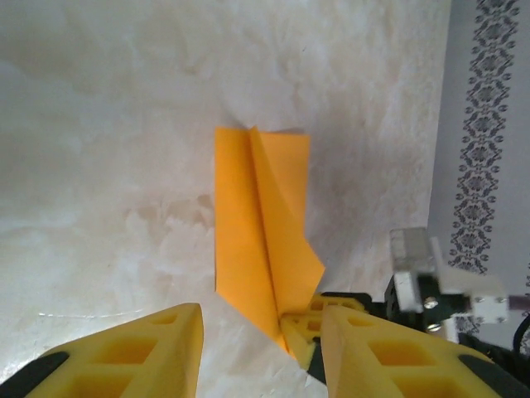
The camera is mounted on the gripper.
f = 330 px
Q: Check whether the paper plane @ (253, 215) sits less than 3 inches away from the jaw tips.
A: No.
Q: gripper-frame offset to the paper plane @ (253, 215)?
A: Left by 0.2 inches / down by 1.3 inches / forward by 4.9 inches.
